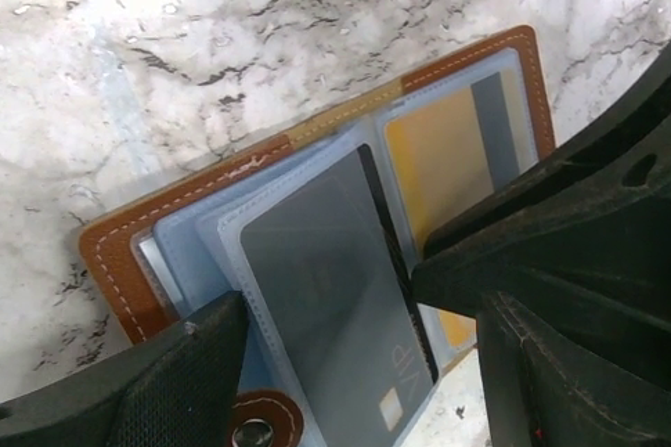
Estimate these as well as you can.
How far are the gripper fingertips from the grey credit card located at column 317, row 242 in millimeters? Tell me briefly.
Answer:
Approximately 22 millimetres.
